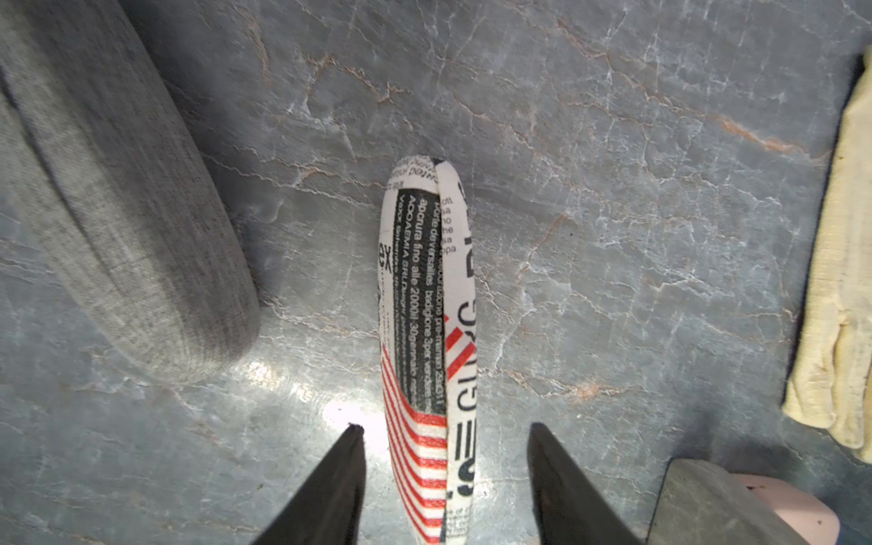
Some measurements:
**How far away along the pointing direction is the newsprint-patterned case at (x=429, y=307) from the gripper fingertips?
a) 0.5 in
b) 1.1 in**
b

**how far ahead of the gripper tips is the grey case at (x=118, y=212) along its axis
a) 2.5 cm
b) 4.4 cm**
a

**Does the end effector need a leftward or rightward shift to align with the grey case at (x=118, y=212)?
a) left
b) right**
a

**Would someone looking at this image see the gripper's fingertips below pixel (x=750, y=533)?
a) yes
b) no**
b

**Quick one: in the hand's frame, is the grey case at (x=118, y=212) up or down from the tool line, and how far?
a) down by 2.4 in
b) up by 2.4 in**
b

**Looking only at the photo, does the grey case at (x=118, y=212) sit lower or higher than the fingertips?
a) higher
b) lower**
a

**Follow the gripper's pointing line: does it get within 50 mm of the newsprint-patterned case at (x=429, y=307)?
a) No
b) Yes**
b

